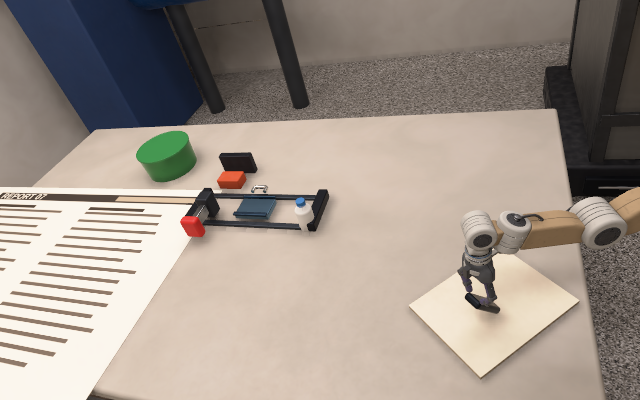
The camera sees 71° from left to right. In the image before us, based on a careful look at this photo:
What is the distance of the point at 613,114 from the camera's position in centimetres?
219.1

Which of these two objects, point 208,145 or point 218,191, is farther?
point 208,145

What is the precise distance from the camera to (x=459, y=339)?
1198 millimetres

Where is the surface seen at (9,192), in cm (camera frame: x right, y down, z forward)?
(-168.9, -4.1, 242.8)

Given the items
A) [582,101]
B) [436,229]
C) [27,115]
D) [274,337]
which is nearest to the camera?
[274,337]

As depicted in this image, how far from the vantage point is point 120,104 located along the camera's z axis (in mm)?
3672

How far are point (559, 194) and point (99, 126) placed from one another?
370.9cm

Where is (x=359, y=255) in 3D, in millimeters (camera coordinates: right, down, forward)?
(135, 189, 1520)

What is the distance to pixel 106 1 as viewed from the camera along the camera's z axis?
3.438 metres

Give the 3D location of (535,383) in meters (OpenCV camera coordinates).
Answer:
(0.522, 0.445, 1.082)

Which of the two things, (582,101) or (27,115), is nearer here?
(582,101)

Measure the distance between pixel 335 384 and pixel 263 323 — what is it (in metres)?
0.317

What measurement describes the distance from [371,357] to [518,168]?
3.038ft

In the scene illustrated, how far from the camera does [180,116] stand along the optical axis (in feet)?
14.063

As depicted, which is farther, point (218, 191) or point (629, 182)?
point (629, 182)

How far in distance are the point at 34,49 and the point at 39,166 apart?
0.964 metres

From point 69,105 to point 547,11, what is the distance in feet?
13.928

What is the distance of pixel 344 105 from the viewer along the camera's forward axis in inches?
154.87

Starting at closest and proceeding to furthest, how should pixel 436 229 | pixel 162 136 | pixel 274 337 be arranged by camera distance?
pixel 274 337 → pixel 436 229 → pixel 162 136

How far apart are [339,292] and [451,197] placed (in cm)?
55.9

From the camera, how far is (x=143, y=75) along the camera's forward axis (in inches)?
150.37

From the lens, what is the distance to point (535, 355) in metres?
1.133

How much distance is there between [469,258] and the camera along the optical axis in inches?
40.05
